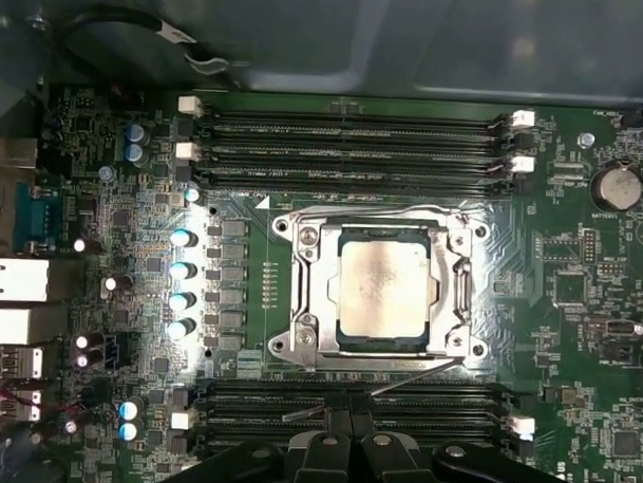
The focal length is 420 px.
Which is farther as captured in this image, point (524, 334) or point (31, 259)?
point (524, 334)

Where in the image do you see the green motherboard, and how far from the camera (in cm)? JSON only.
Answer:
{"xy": [578, 310], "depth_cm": 20.1}

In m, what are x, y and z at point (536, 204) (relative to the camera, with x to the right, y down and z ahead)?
(0.106, -0.018, 0.203)

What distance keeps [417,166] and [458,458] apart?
13.2 cm

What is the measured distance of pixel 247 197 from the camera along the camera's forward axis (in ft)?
0.653

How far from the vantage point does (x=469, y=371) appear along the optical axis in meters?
0.198

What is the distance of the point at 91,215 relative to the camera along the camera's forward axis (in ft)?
0.643

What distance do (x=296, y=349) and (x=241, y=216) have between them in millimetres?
67

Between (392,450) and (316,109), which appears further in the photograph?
(316,109)

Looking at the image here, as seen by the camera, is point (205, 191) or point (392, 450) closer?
point (392, 450)

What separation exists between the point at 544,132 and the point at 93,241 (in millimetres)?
222

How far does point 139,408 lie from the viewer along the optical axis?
0.187 meters

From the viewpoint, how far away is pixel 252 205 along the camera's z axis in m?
0.199

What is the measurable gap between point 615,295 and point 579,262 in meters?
0.024

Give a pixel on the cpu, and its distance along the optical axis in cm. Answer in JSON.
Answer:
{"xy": [382, 284], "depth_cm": 19.1}

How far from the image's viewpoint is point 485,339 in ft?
0.653

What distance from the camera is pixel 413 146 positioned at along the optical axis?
19.9 centimetres

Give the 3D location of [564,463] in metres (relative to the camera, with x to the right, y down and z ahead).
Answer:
(0.118, 0.108, 0.197)

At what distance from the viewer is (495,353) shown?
0.199 m
